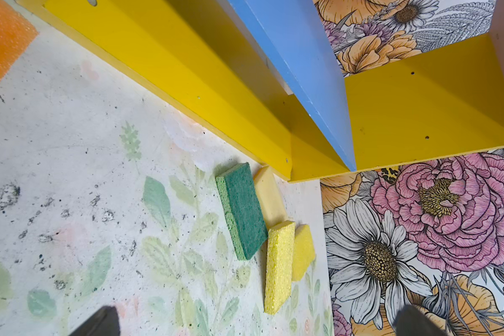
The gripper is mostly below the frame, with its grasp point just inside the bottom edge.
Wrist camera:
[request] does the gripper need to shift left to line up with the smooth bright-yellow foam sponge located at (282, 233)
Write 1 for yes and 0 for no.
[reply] 0
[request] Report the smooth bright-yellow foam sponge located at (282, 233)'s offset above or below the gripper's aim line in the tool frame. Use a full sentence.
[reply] The up/down move of the end effector in its own frame that lines it up with the smooth bright-yellow foam sponge located at (282, 233) is 8 inches down.
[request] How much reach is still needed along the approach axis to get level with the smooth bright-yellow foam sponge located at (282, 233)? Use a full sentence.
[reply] The gripper's remaining advance to be level with the smooth bright-yellow foam sponge located at (282, 233) is 11 inches.
